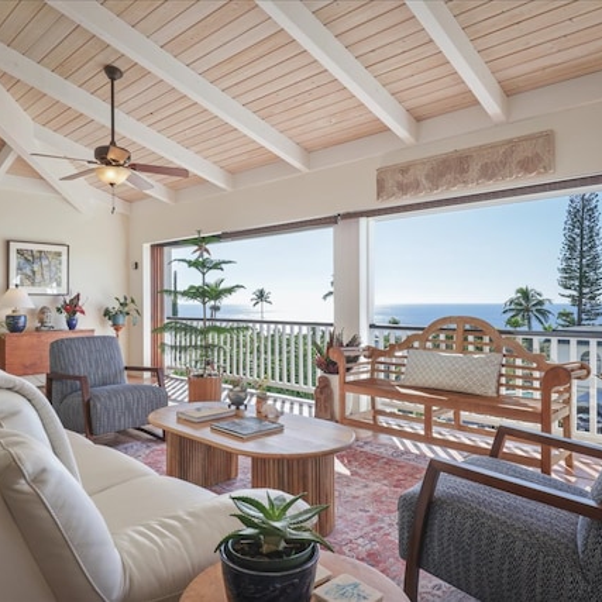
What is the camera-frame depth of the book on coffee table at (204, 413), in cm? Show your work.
Edges: (178, 418), (237, 410)
Physical size across the view ≈ 36.1 cm
Size in the image = √((237 − 178)² + (418 − 410)²) = 60 px
Focal length ≈ 490 px
Depth = focal length × physical size / size in the image = 490 × 36.1 / 60 = 294.8 cm
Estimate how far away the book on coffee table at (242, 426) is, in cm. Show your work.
Edges: (210, 428), (283, 428)
Physical size across the view ≈ 38.9 cm
Size in the image = 283 − 210 = 73 px
Depth = focal length × physical size / size in the image = 490 × 38.9 / 73 = 261.1 cm
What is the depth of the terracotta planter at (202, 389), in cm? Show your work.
Edges: (188, 389), (221, 389)
Physical size across the view ≈ 31.4 cm
Size in the image = 221 − 188 = 33 px
Depth = focal length × physical size / size in the image = 490 × 31.4 / 33 = 466.2 cm
